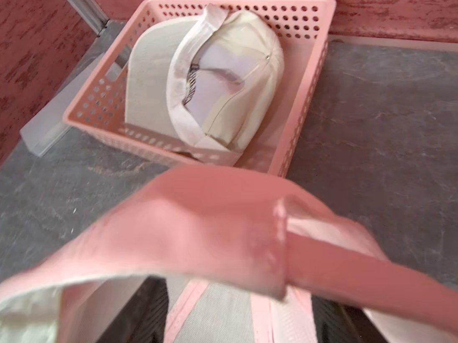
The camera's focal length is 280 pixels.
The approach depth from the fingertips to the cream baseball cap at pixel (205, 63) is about 0.363m.
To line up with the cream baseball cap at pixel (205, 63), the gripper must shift left.
